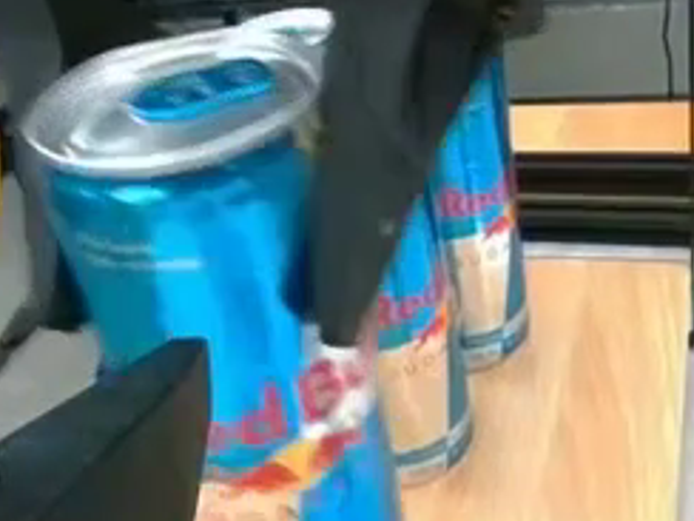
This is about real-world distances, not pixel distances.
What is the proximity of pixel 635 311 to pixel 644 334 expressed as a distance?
1.5 centimetres

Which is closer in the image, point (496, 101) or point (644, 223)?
point (496, 101)

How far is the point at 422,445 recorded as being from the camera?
32.4 centimetres

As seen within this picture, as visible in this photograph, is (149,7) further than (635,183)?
No

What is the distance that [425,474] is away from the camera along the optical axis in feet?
1.084

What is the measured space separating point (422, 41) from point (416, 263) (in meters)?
0.139

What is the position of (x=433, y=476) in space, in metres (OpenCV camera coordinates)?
(0.031, 0.077, 0.332)

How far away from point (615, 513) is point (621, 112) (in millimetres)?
367

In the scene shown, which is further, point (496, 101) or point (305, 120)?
point (496, 101)

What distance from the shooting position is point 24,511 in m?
0.066

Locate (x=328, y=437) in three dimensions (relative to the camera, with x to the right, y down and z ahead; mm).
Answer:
(-3, 33, 178)

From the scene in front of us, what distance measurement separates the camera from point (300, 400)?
170 mm

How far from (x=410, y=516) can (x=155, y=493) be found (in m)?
0.247

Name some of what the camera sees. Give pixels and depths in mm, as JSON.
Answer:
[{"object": "standing cans", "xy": [476, 274], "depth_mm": 353}]

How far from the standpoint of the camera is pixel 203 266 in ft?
0.490

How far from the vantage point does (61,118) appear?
154 millimetres

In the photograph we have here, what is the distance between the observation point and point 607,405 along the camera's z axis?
0.347m

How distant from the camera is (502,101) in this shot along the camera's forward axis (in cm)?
32.2
